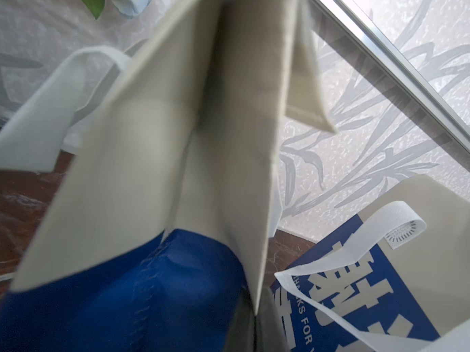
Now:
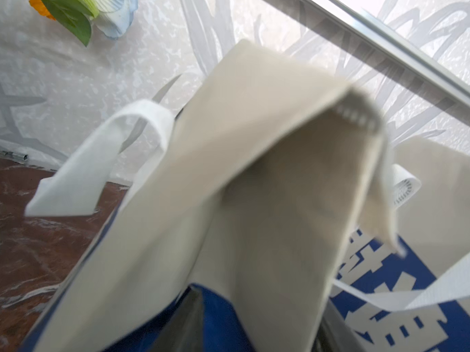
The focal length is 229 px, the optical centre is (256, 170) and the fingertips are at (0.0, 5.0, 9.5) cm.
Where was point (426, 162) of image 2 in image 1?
[433, 204]
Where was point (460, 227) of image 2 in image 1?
[462, 279]
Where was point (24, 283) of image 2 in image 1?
out of view
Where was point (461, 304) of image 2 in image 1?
out of view
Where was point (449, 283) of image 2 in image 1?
[454, 343]
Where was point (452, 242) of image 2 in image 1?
[453, 293]
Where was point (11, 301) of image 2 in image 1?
out of view
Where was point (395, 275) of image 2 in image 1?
[390, 316]
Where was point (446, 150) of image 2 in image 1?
[452, 196]
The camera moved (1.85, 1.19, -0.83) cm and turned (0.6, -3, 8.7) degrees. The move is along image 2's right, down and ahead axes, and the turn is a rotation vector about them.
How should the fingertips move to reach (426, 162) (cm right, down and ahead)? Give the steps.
In image 1: (433, 204)
Lens distortion: small
Without the rotation = (433, 204) rotated by (-0.6, 3, -8.7) degrees = (457, 179)
Shift in x = 457 - 426 = 31 px
Pixels from centre = 457 - 256 = 201 px
Depth = (focal length · move right - pixels from centre · move ahead) / shift = (229 · 1.85 - 201 · (-0.83)) / 31 = (423.65 - (-166.83)) / 31 = 590.48 / 31 = 19.0 cm
Right of the camera = (x - centre x) · depth / focal length = (426 - 256) · 19.0 / 229 = 14.1 cm
Down from the camera = (y - centre y) · depth / focal length = (162 - 170) · 19.0 / 229 = -0.7 cm
Offset = (right, down, depth) - fingertips = (14.1, -0.7, 19.0) - (0.0, 5.0, 9.5) = (14.1, -5.7, 9.5) cm
Is that point where the fingertips would close? no
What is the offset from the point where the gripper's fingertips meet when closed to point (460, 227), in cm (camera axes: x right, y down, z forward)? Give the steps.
In image 1: (462, 279)
Lens distortion: small
Without the rotation = (462, 279) rotated by (-0.6, 3, -8.7) degrees = (501, 253)
Shift in x = 501 - 460 = 41 px
Pixels from centre = 501 - 256 = 245 px
Depth = (focal length · move right - pixels from centre · move ahead) / shift = (229 · 1.85 - 245 · (-0.83)) / 41 = (423.65 - (-203.35)) / 41 = 627 / 41 = 15.3 cm
Right of the camera ≈ 13.7 cm
Down from the camera ≈ 3.6 cm
Offset = (right, down, depth) - fingertips = (13.7, 3.6, 15.3) - (0.0, 5.0, 9.5) = (13.7, -1.4, 5.8) cm
Is that point where the fingertips would close? no
